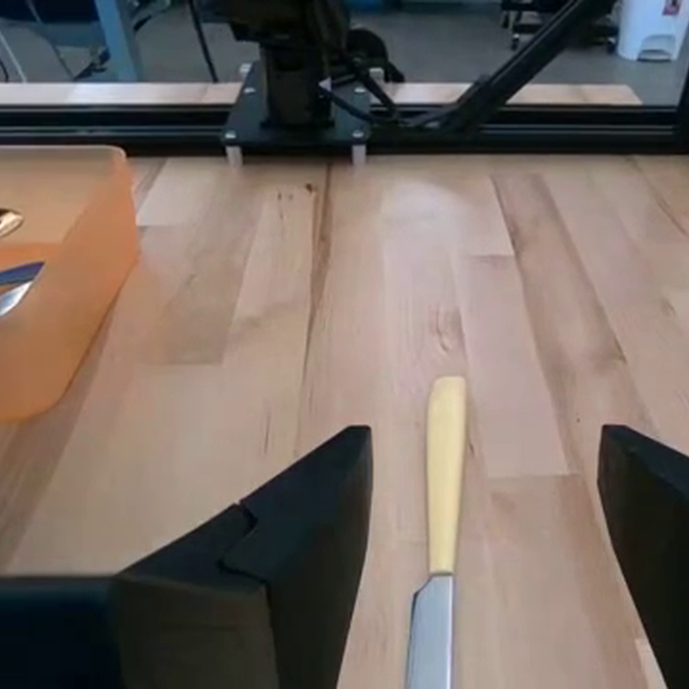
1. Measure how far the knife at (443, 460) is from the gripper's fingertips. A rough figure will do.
~19 cm.
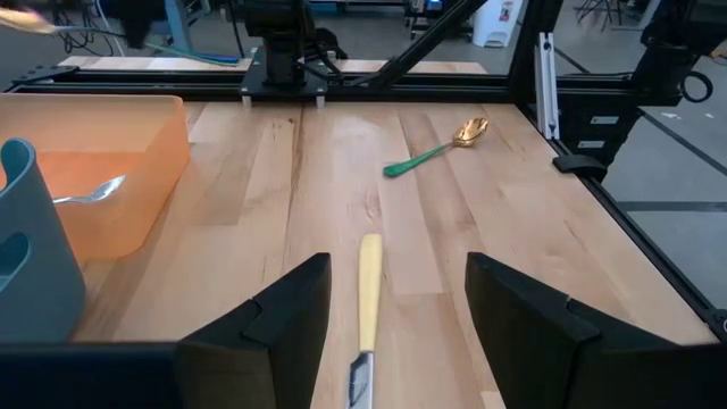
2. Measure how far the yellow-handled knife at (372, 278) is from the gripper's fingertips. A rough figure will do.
~19 cm.
